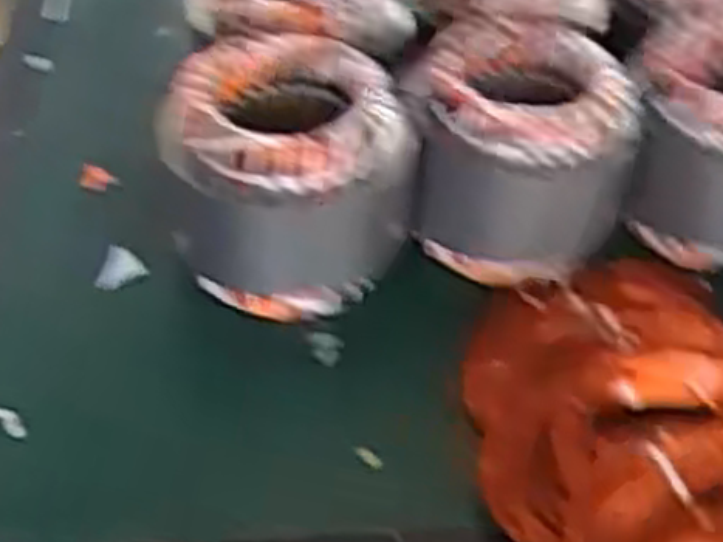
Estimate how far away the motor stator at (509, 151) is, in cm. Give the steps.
Opposite edges: (519, 17), (519, 286)
Real size ≈ 18.5 cm
Apparent size = 286 − 17 = 269 px
Focal length ≈ 1200 px
Distance = focal length × real size / apparent size = 1200 × 18.5 / 269 = 82.5 cm
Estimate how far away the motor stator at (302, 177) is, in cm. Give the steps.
Opposite edges: (286, 33), (286, 322)
Real size ≈ 19.0 cm
Apparent size = 322 − 33 = 289 px
Distance = focal length × real size / apparent size = 1200 × 19.0 / 289 = 78.9 cm
